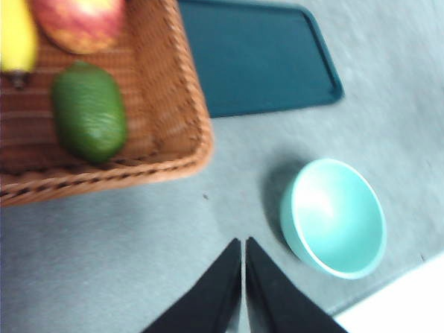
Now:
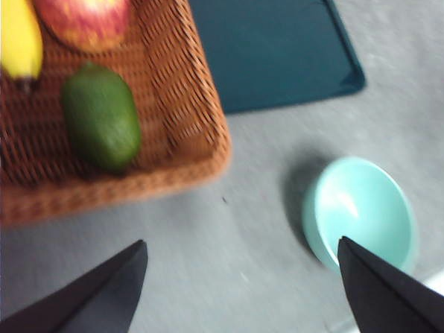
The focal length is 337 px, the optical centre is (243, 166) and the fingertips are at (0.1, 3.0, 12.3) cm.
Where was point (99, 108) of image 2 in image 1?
[86, 102]
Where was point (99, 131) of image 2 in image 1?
[85, 124]
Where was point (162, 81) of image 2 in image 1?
[150, 83]
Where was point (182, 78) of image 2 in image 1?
[171, 81]
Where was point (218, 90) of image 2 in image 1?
[205, 92]
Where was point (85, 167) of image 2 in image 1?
[69, 159]
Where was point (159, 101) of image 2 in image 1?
[146, 102]
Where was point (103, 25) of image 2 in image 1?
[96, 27]
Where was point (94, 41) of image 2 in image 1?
[86, 42]
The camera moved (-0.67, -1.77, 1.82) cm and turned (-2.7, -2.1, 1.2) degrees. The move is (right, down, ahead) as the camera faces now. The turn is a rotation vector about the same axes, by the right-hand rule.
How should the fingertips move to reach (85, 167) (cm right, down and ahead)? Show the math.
Same point in image 1: (69, 159)
Lens distortion: small
Corrected for the turn = (69, 159) rotated by (2.7, 2.1, -1.2) degrees = (84, 147)
Shift in y = 147 − 167 = -20 px
Pixels from centre = 147 − 166 = -19 px
Depth = (focal length × move down − pixels from centre × move ahead) ÷ shift = (337 × (-1.77) − (-19) × 1.82) ÷ (-20) = (-596.49 − (-34.58)) ÷ (-20) = -561.91 ÷ (-20) = 28.1 cm
Right of the camera = (x − centre x) × depth ÷ focal length = (85 − 243) × 28.1 ÷ 337 = -13.2 cm
Down from the camera = (y − centre y) × depth ÷ focal length = (167 − 166) × 28.1 ÷ 337 = 0.1 cm
From the fingertips = (right, down, depth) − fingertips = (-13.2, 0.1, 28.1) − (0.1, 3.0, 12.3) = (-13.3, -2.9, 15.8) cm
Between the fingers? no
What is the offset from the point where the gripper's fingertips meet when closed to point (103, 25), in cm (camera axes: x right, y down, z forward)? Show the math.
Same point in image 1: (96, 27)
Lens distortion: small
Corrected for the turn = (96, 27) rotated by (2.7, 2.1, -1.2) degrees = (105, 13)
Shift in y = 13 − 25 = -12 px
Pixels from centre = 13 − 166 = -153 px
Depth = (focal length × move down − pixels from centre × move ahead) ÷ shift = (337 × (-1.77) − (-153) × 1.82) ÷ (-12) = (-596.49 − (-278.46)) ÷ (-12) = -318.03 ÷ (-12) = 26.5 cm
Right of the camera = (x − centre x) × depth ÷ focal length = (103 − 243) × 26.5 ÷ 337 = -11.0 cm
Down from the camera = (y − centre y) × depth ÷ focal length = (25 − 166) × 26.5 ÷ 337 = -11.1 cm
From the fingertips = (right, down, depth) − fingertips = (-11.0, -11.1, 26.5) − (0.1, 3.0, 12.3) = (-11.1, -14.1, 14.2) cm
Between the fingers? no
